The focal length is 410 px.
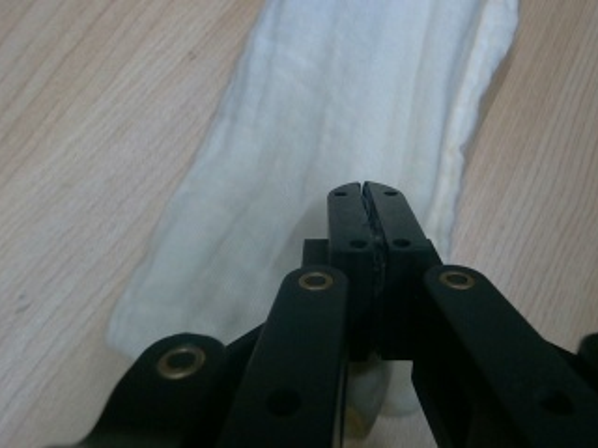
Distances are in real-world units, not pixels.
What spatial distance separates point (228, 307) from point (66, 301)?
1.55 inches

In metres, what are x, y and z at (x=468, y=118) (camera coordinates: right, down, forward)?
(0.054, -0.034, 0.126)

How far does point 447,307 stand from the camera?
6.4 cm

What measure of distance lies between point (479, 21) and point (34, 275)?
15.8cm

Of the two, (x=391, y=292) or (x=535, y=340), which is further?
(x=391, y=292)

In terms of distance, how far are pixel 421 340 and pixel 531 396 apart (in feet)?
0.10

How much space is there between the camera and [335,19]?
0.436 feet

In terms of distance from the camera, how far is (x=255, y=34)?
0.13 m

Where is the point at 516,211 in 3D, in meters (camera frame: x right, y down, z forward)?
(0.066, -0.004, 0.118)

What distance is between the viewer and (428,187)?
0.12 metres

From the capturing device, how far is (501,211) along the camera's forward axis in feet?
0.39

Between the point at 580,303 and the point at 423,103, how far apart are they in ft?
0.25

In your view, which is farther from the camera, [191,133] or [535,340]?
[191,133]

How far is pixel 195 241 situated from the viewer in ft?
0.36

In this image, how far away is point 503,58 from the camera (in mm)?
134

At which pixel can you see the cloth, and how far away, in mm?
(329, 159), 119 mm

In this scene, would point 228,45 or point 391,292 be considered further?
point 228,45

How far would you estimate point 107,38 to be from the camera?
0.413 ft
